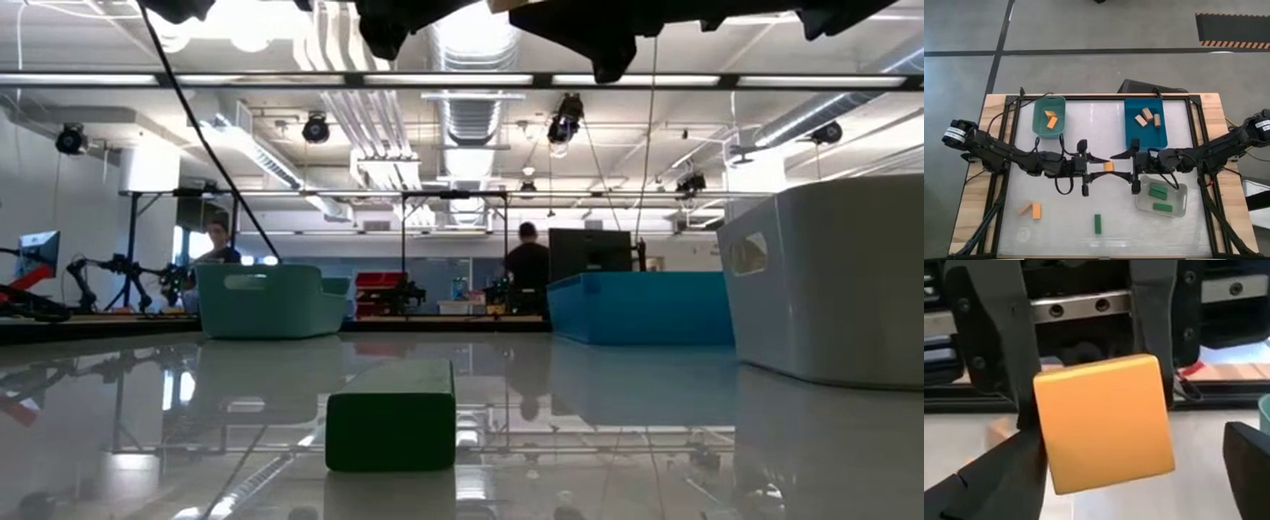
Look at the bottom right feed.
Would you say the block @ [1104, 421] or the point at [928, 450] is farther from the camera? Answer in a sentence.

Of the block @ [1104, 421] and the point at [928, 450], the more remote from the camera is the point at [928, 450].

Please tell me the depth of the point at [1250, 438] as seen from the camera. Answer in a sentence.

Looking through the camera, the point at [1250, 438] is about 9.5 centimetres away.

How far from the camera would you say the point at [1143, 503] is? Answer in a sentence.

In camera coordinates, the point at [1143, 503] has a depth of 43.3 centimetres.

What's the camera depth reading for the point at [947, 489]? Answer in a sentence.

The point at [947, 489] appears at a camera distance of 6.7 centimetres.

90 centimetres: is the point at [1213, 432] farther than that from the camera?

No.

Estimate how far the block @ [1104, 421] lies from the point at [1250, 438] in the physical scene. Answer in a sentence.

Going straight from the point at [1250, 438] to the block @ [1104, 421] covers 3.5 centimetres.

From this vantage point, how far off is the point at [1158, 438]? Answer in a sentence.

Seen from the camera, the point at [1158, 438] lies at a depth of 9.4 centimetres.

